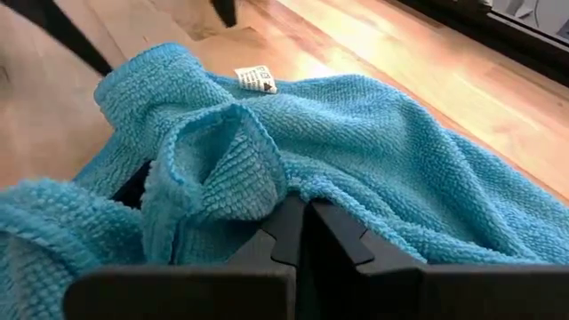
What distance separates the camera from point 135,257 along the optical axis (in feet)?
0.33

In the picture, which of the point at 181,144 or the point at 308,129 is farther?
the point at 308,129

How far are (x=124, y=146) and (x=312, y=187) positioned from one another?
86mm

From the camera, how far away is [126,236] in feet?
0.33

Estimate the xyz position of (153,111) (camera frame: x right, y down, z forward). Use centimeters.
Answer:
(-5.8, -2.1, 12.8)

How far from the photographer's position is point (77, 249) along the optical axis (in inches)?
3.56

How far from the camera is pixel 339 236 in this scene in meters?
0.07

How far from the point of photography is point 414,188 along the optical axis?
0.438 feet

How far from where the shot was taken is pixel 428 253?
4.15 inches

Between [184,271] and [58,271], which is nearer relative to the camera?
[184,271]

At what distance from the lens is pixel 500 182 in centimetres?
14.5

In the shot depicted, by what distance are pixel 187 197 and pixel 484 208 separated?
12.3cm

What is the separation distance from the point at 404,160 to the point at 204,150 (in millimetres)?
94

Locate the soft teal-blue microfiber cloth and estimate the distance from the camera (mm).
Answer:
(373, 152), 137 mm

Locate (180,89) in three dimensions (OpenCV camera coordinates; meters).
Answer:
(-0.047, -0.032, 0.131)

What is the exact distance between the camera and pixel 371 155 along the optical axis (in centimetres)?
13.7

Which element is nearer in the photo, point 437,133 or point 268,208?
point 268,208
